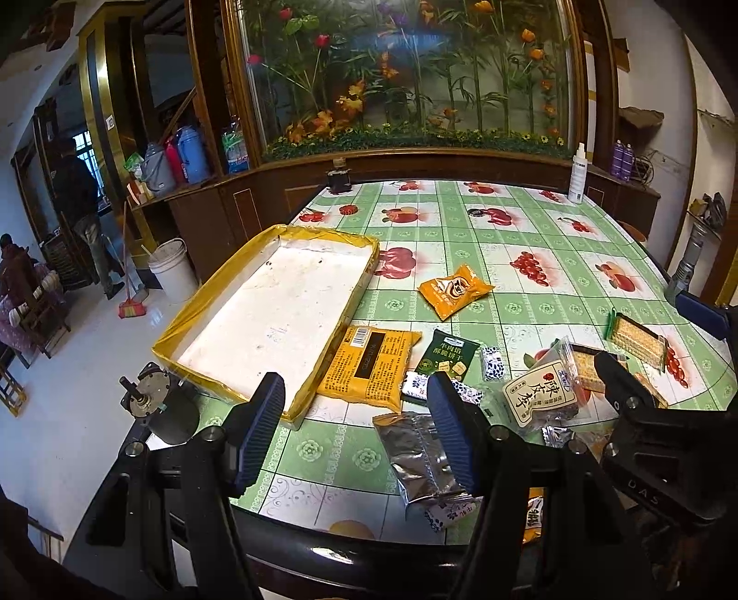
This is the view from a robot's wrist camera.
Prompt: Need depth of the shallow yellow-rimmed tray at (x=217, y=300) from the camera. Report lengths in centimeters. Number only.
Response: 35.6

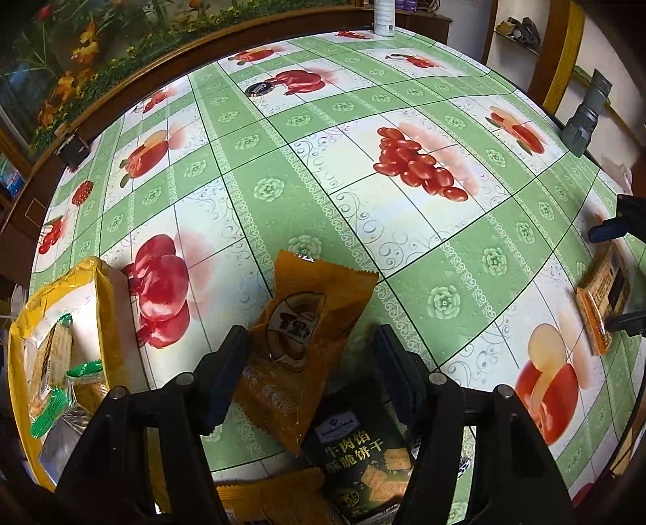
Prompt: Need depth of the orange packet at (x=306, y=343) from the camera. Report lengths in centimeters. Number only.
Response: 11.3

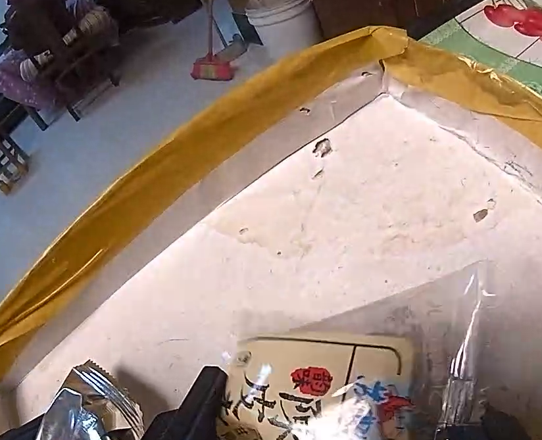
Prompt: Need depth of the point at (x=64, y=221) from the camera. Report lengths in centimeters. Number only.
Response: 188.2

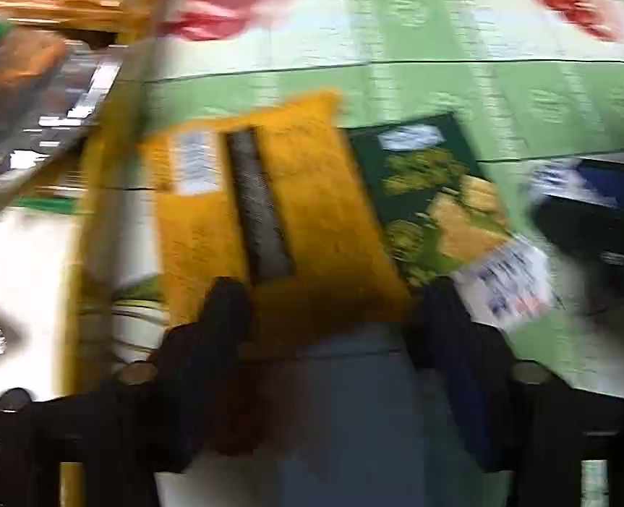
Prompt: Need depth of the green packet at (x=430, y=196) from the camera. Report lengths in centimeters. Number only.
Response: 16.1

